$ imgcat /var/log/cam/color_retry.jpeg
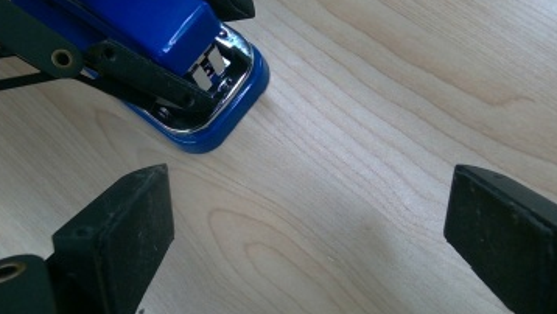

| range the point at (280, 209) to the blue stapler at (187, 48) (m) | 0.075 |
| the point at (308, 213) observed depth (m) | 0.145 |
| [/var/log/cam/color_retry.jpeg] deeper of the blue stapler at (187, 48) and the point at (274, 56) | point at (274, 56) |
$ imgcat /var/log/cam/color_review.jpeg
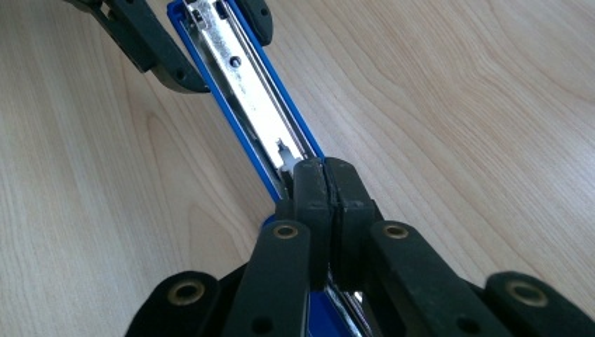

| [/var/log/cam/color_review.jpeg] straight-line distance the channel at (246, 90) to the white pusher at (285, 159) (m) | 0.025 |
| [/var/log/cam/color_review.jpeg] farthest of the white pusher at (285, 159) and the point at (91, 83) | point at (91, 83) |
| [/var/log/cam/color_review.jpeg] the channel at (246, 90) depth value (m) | 0.097 |
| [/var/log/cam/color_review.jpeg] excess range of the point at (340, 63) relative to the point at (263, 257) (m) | 0.118 |
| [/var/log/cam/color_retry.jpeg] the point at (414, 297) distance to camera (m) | 0.133 |
